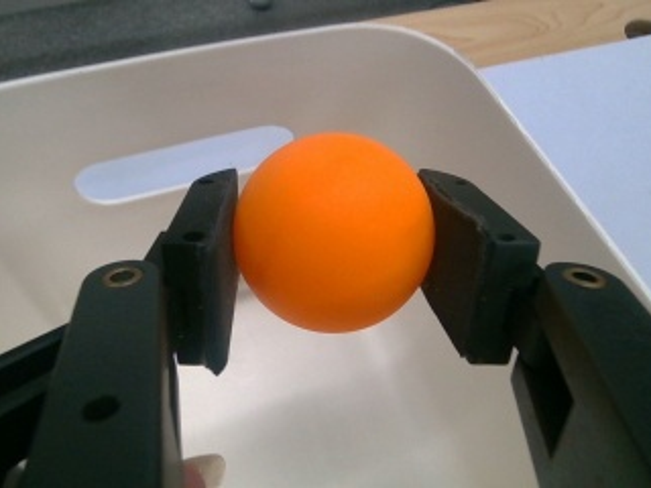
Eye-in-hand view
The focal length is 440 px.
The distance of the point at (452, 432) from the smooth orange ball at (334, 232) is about 16.2 cm.
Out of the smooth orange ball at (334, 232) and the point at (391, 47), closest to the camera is the smooth orange ball at (334, 232).
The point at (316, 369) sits 23.2 cm from the camera.
